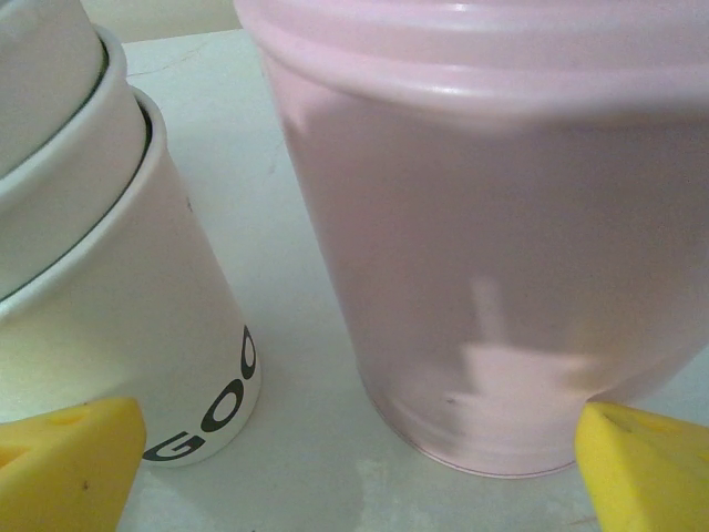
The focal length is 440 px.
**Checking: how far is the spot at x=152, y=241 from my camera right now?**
Looks like 9.0 cm.

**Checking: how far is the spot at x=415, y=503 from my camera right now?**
Looks like 13.9 cm.

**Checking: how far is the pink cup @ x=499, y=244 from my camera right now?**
Looks like 5.9 cm.

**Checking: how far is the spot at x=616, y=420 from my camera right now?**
Looks like 8.1 cm.

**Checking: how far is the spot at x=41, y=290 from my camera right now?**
Looks like 7.3 cm.

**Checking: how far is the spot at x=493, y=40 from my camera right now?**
Looks like 4.1 cm.

